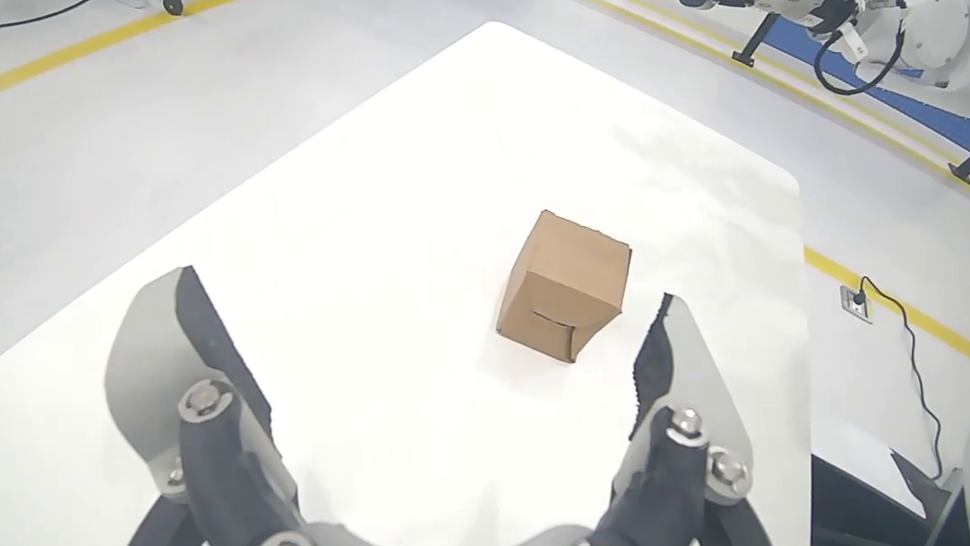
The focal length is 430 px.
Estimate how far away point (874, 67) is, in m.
0.39
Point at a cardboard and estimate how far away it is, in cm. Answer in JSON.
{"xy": [567, 277], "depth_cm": 32.2}
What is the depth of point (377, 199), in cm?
44.5
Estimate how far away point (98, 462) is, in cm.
25.8
